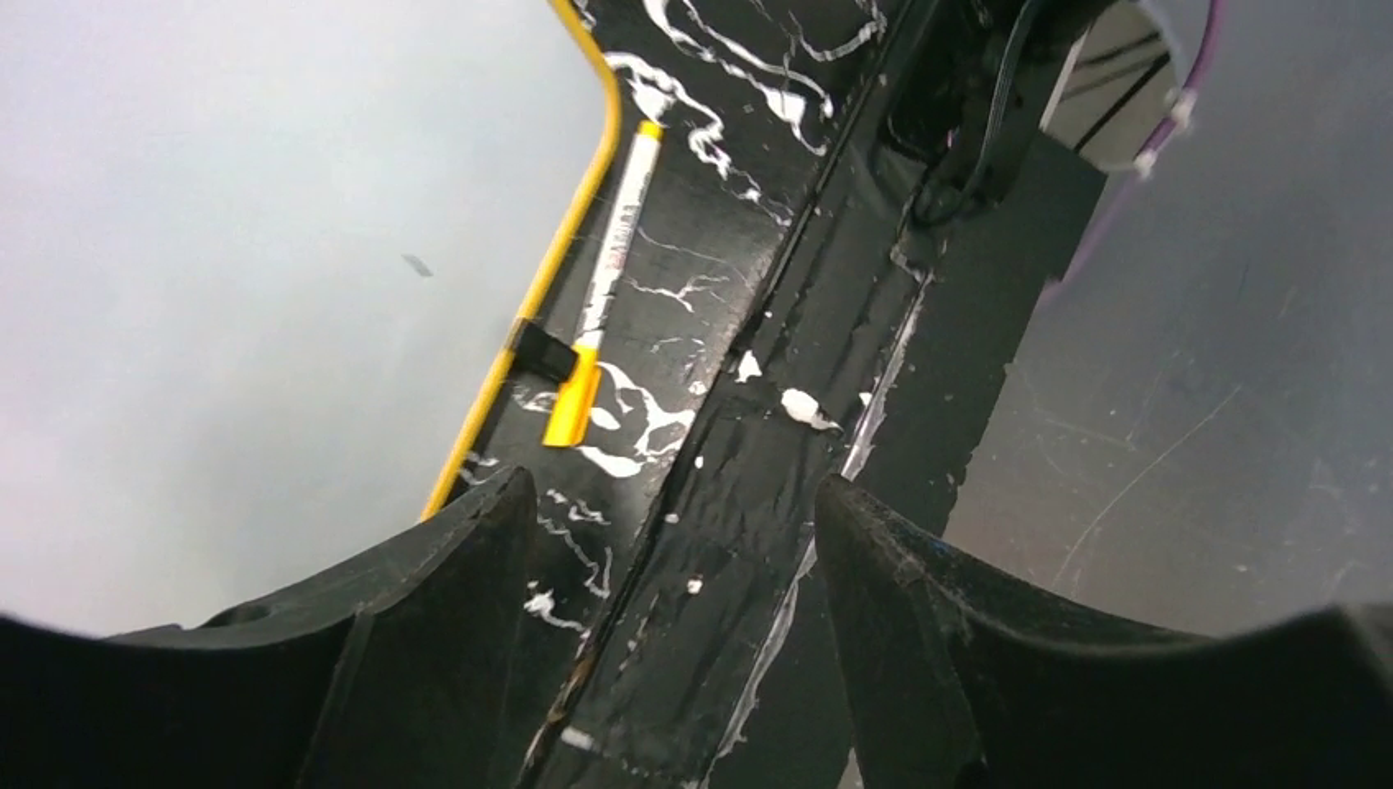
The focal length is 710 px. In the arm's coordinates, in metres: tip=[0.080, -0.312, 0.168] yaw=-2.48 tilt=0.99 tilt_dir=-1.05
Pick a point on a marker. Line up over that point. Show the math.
Marker: pixel (605, 272)
Spot straight below the gripper: (601, 480)
Gap right in the picture ≈ -0.001 m
Gap up in the picture ≈ 0.085 m
Picture right, in the arm's axes = (cos(yaw), sin(yaw)) = (cos(-2.48), sin(-2.48)) = (-0.789, -0.614)
Picture up, in the arm's axes = (-sin(yaw), cos(yaw)) = (0.614, -0.789)
Move = gap right × picture right + gap up × picture up = -0.001 × (-0.789, -0.614) + 0.085 × (0.614, -0.789) = (0.053, -0.066) m
Goal = tip + move = (0.080, -0.312) + (0.053, -0.066) = (0.133, -0.378) m
Length of the move = √(0.053² + (-0.066)²) = 0.085 m
Already lined up (within 0.02 m)? 0.085 ≥ 0.02, so no
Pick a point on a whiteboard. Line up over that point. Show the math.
Whiteboard: pixel (247, 247)
Spot straight below the gripper: (601, 480)
Gap right in the picture ≈ -0.100 m
Gap up in the picture ≈ 0.057 m
Picture right, in the arm's axes = (cos(yaw), sin(yaw)) = (cos(-2.48), sin(-2.48)) = (-0.789, -0.614)
Picture up, in the arm's axes = (-sin(yaw), cos(yaw)) = (0.614, -0.789)
Move = gap right × picture right + gap up × picture up = -0.100 × (-0.789, -0.614) + 0.057 × (0.614, -0.789) = (0.114, 0.016) m
Goal = tip + move = (0.080, -0.312) + (0.114, 0.016) = (0.194, -0.296) m
Length of the move = √(0.114² + 0.016²) = 0.115 m
Already lined up (within 0.02 m)? 0.115 ≥ 0.02, so no
